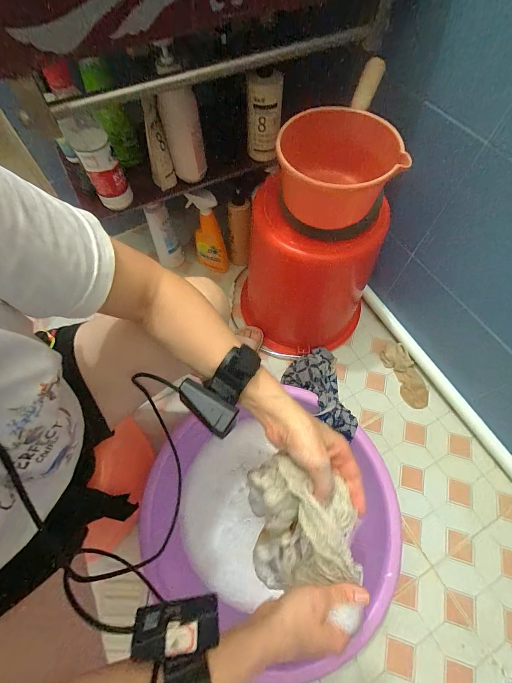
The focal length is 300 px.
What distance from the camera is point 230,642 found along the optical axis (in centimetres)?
26.7

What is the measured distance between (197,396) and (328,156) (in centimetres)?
49.3

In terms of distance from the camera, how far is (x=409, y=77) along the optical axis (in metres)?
0.503

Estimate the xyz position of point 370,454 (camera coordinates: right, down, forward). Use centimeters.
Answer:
(22.2, 21.9, 58.8)

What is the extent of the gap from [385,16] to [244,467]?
31.58 inches

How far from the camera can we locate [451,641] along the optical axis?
58.3 cm

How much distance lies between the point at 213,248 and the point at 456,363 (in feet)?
2.420

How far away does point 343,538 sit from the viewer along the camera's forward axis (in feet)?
1.020

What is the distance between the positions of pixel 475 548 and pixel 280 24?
1.060 meters

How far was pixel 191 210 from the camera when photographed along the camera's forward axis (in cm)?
80.2

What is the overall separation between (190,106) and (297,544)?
69.8 cm

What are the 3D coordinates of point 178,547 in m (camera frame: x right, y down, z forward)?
(-0.153, 0.406, 0.598)

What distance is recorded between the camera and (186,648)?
0.245 m

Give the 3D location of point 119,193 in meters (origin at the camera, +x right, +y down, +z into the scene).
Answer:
(-0.266, -0.289, 0.592)

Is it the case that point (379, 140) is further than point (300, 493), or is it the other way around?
point (379, 140)

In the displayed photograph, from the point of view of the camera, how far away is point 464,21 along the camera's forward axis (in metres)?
0.367

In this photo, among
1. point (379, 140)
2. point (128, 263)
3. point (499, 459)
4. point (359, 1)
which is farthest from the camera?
point (499, 459)

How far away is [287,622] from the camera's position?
275mm

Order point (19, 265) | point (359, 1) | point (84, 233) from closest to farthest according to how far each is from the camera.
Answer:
point (19, 265) → point (84, 233) → point (359, 1)

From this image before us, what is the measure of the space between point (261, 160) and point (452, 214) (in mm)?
441

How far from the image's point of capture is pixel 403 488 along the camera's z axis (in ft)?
2.319

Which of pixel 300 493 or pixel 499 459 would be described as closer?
pixel 300 493

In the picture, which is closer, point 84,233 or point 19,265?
point 19,265
